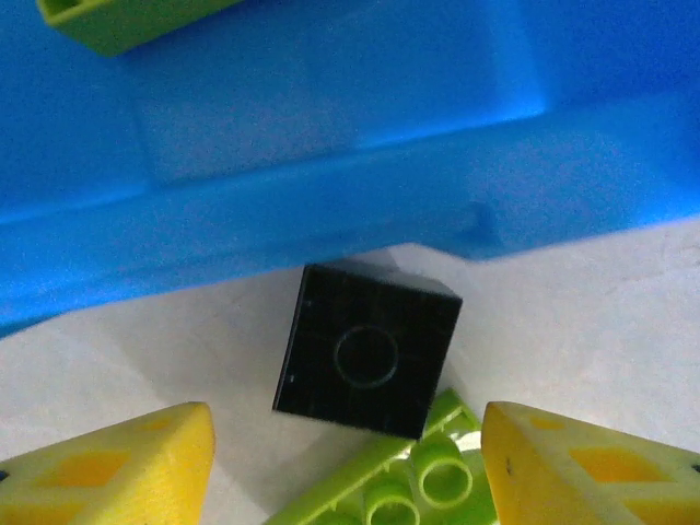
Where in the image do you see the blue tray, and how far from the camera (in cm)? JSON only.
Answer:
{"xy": [329, 209], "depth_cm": 5.0}

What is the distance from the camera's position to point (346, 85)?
3.83 inches

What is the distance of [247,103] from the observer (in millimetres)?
98

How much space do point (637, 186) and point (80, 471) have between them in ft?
0.30

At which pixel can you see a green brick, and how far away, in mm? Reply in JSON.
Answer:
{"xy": [410, 486], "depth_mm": 106}

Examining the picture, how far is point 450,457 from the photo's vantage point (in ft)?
0.34

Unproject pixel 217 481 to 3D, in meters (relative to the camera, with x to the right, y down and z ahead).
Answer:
(-0.034, 0.059, 0.115)

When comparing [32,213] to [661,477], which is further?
[32,213]

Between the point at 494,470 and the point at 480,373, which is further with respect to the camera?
the point at 480,373

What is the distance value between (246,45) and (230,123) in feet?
0.06

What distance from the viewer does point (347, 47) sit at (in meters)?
0.10

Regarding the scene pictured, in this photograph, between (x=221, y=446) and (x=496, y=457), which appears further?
(x=221, y=446)

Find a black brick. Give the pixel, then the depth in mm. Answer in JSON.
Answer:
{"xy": [366, 352], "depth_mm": 87}

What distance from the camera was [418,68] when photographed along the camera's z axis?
3.81 inches

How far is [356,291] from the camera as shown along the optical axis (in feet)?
0.28

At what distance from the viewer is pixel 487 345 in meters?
0.11

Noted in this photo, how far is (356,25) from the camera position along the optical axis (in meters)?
0.10

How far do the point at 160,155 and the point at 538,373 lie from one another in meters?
0.11

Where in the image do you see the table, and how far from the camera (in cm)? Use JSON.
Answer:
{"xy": [569, 329], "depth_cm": 11.1}

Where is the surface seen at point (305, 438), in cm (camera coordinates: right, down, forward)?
(-1.0, 4.6, 11.4)

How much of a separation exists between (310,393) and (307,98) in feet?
0.21
